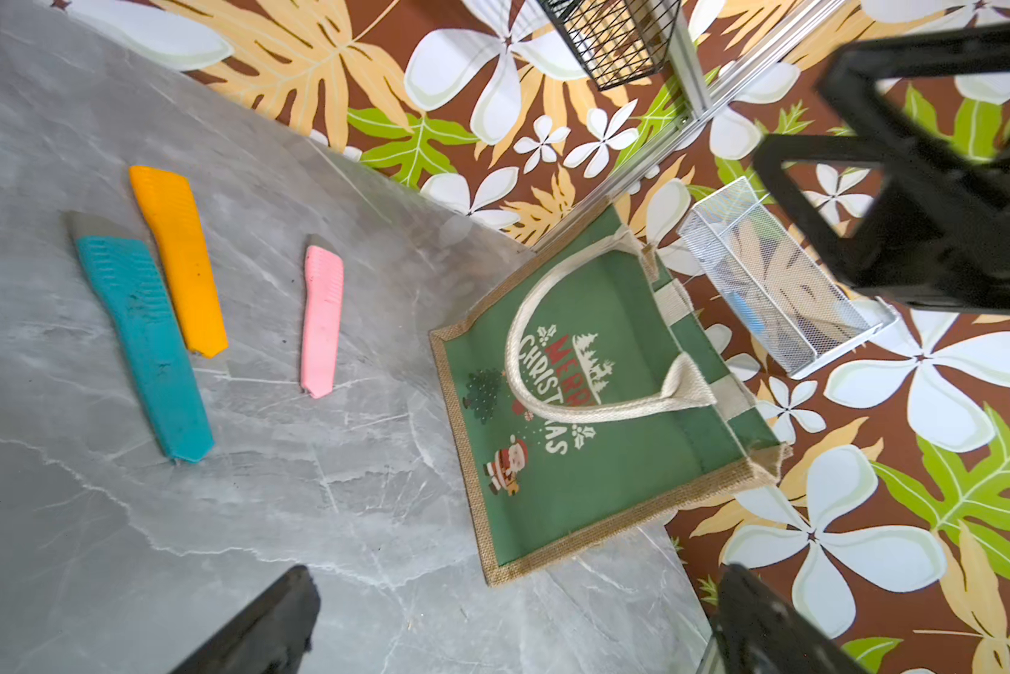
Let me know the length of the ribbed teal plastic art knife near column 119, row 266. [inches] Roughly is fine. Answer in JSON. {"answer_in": 7}
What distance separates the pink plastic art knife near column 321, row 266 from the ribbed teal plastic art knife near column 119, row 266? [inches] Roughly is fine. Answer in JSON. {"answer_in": 6}
